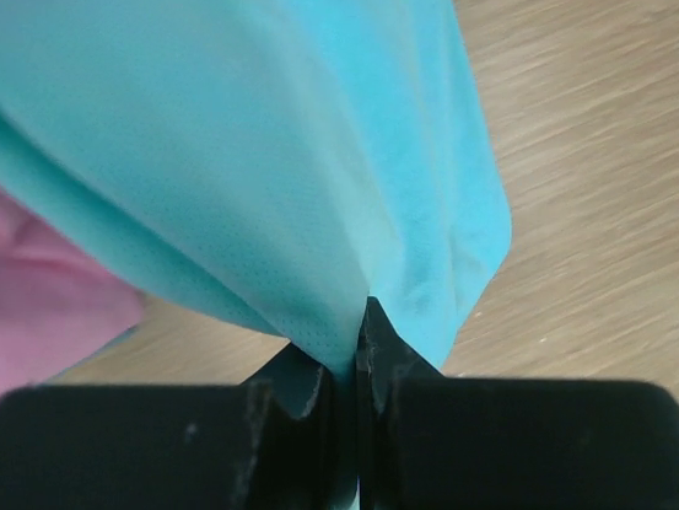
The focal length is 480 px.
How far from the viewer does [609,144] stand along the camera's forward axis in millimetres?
289

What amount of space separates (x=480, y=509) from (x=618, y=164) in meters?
0.324

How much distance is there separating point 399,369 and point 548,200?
0.250 meters

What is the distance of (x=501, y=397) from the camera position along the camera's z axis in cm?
3.3

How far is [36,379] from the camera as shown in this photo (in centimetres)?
19.5

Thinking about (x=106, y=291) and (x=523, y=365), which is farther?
(x=523, y=365)

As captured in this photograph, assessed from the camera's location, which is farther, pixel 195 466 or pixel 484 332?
pixel 484 332

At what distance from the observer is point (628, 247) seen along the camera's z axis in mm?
324

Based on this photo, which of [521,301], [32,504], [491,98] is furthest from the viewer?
[521,301]

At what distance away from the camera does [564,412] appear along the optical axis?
0.032m

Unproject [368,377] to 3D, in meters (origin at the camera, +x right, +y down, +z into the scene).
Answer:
(0.005, 0.021, 0.082)

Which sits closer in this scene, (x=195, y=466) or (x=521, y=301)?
(x=195, y=466)

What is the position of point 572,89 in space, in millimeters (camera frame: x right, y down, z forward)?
(136, -97, 271)

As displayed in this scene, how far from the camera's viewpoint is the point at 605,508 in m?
0.029

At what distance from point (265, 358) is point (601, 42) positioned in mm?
274

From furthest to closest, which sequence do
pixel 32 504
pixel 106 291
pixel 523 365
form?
pixel 523 365, pixel 106 291, pixel 32 504

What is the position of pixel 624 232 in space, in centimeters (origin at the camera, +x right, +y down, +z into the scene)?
(19.4, -1.5, 31.8)

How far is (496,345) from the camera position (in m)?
0.338

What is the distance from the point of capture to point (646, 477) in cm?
3.0

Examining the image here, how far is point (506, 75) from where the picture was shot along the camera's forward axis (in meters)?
0.261

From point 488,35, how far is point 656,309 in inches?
9.70

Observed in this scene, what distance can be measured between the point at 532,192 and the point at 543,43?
3.39 inches
